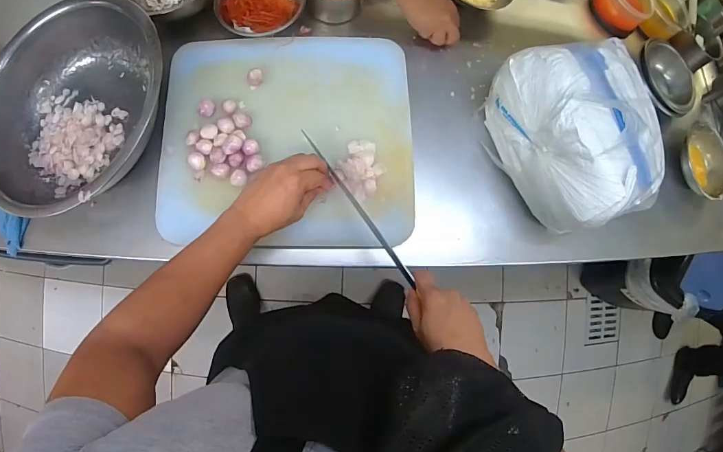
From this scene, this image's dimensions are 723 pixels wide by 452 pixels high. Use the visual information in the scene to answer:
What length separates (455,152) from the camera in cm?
69.5

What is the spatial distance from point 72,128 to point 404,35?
607 mm

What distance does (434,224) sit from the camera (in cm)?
69.5

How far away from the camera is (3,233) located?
0.549 meters

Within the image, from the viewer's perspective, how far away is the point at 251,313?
1392 mm

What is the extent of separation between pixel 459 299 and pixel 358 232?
0.188 meters

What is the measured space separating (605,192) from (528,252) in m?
0.194

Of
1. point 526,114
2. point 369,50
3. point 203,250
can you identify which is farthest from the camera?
point 369,50

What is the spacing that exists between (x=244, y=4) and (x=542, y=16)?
59.4 cm

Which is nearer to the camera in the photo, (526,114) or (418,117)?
(526,114)

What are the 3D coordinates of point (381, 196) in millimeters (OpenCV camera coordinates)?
(29, -43, 612)

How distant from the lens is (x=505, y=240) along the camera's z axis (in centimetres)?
67.5

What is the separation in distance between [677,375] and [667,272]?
1.065 meters

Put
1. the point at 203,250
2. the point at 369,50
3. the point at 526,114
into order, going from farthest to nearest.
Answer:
the point at 369,50 → the point at 526,114 → the point at 203,250

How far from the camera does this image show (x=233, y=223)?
490 millimetres

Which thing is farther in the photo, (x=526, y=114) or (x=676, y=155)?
(x=676, y=155)

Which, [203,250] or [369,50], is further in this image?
[369,50]

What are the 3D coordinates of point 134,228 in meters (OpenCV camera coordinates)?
(-0.346, 0.008, 0.585)

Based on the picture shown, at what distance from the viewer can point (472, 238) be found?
2.244ft

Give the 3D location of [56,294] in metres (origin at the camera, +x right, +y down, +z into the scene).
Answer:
(-1.161, 0.284, 1.313)

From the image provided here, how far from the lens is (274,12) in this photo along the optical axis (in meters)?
0.655

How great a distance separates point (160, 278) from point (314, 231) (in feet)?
0.760

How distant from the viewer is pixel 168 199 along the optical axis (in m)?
0.583
